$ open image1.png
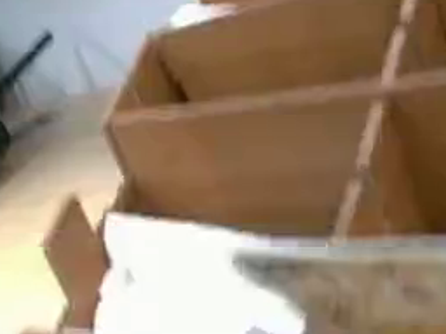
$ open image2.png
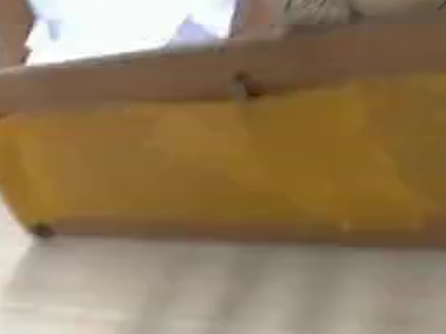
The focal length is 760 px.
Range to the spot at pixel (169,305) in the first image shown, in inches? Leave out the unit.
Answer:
9.3
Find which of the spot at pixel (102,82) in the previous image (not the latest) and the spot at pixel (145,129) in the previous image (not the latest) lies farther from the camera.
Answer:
spot at pixel (102,82) in the previous image (not the latest)
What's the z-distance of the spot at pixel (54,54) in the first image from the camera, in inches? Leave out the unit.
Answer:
31.1
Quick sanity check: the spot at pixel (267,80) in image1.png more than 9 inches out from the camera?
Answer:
yes
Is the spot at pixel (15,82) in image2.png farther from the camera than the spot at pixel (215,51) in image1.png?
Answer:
no
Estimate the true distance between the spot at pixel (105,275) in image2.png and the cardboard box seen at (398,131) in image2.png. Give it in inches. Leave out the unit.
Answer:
4.2
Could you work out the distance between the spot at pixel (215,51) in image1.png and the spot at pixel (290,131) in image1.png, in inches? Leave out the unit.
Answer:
2.5
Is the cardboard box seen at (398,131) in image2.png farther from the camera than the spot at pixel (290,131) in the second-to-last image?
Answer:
no
